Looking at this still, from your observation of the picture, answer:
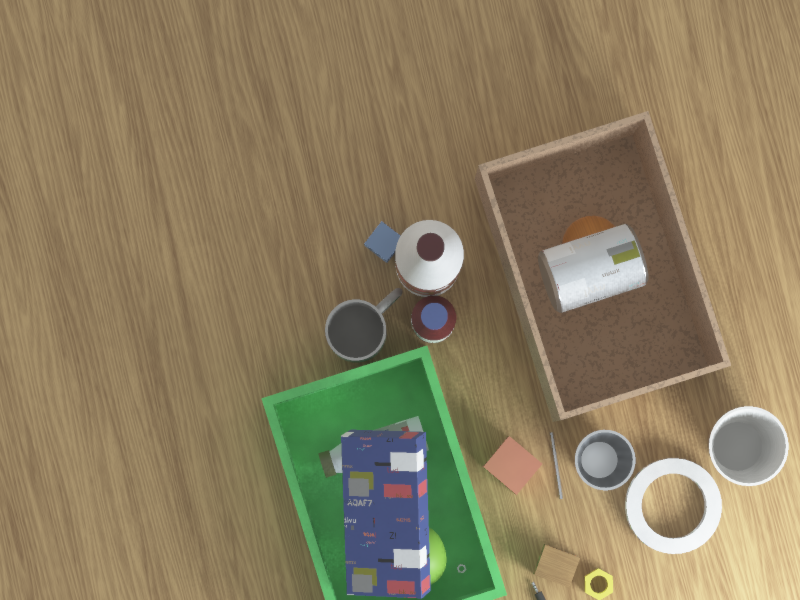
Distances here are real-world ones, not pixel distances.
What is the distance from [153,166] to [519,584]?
0.65 metres

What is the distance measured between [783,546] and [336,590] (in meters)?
0.53

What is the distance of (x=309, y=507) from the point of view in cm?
340.8

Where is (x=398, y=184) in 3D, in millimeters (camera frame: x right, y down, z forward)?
(-2, -136, 3431)

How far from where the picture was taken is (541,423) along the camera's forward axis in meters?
3.42

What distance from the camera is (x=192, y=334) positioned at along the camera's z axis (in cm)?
342.1

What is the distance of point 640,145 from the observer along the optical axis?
3.38m

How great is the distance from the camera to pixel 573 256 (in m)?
3.28

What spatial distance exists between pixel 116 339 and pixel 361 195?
334mm

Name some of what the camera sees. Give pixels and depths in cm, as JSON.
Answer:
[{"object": "nut", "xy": [605, 591], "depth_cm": 338.9}]

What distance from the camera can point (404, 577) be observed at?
10.816ft

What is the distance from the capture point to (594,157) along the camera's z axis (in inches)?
135.03

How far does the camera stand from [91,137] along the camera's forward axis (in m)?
3.43

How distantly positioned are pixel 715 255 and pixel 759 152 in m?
0.13

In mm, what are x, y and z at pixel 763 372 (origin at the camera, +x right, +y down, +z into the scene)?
(427, 85, 3420)
